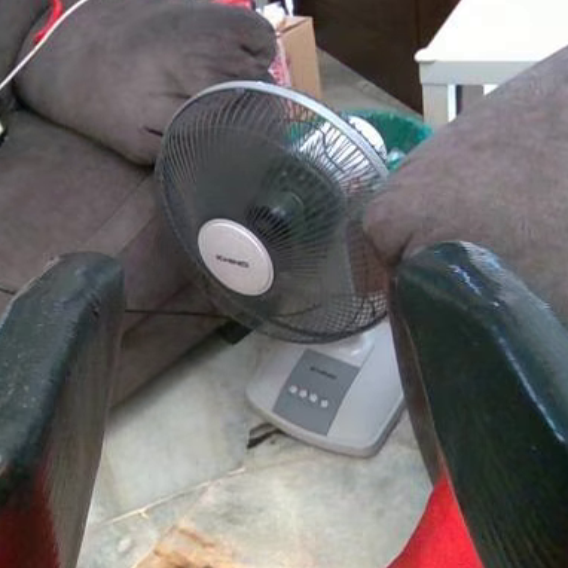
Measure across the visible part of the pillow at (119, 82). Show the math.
True size: about 31.4 cm
Opposite edges: (62, 124), (224, 6)
Size in pixels = sqrt((224 - 62)^2 + (124 - 6)^2) = 200 px
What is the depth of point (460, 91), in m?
1.114
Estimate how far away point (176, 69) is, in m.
0.801
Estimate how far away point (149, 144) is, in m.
0.800
